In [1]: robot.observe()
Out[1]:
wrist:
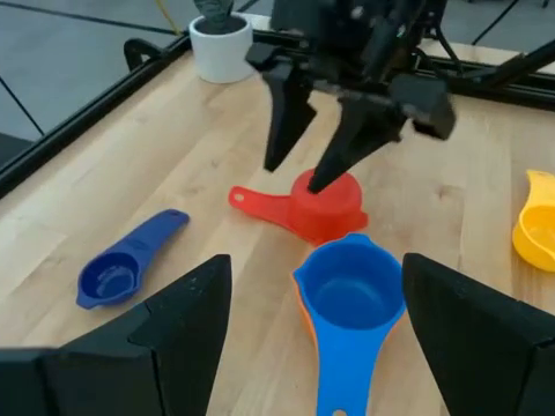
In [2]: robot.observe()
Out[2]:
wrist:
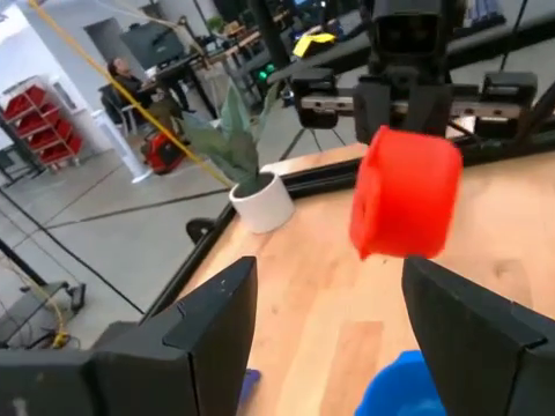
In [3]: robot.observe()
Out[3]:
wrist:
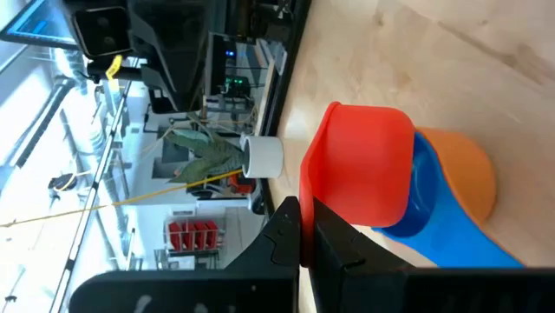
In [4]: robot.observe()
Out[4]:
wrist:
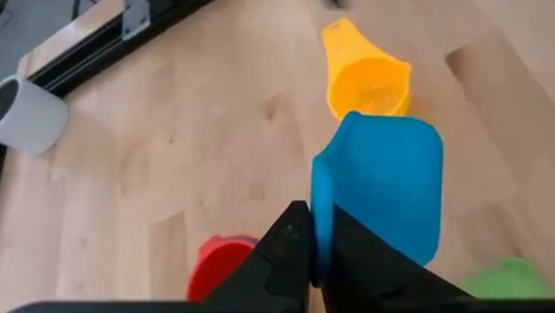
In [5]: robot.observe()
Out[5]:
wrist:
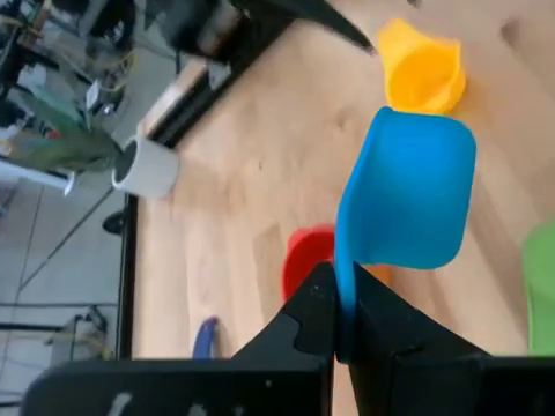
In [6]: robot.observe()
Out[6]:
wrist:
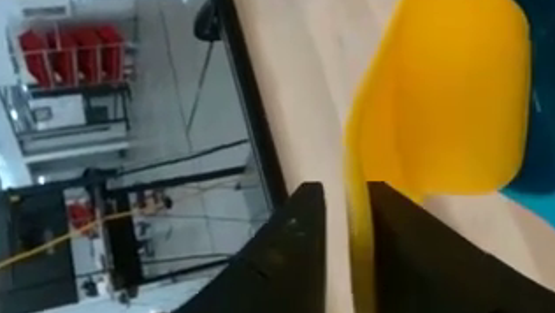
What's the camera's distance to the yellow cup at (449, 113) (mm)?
151
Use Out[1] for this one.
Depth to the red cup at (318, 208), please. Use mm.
354
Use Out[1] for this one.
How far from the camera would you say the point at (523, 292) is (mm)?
328
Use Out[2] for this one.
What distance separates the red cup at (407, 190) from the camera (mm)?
190
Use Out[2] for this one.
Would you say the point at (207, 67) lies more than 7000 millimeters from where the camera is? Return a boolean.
False
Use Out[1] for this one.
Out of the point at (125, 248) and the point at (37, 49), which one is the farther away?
point at (37, 49)
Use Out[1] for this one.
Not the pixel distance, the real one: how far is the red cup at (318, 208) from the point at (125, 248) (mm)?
185
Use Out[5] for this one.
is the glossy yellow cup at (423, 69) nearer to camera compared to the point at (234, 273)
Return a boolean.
True
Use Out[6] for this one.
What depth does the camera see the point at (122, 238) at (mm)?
2827
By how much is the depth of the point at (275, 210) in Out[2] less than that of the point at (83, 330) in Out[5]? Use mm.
2221
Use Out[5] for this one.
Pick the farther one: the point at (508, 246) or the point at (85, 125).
point at (85, 125)
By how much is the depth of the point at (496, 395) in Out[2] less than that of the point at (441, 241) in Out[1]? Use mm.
307
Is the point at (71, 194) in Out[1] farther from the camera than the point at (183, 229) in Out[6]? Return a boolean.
False
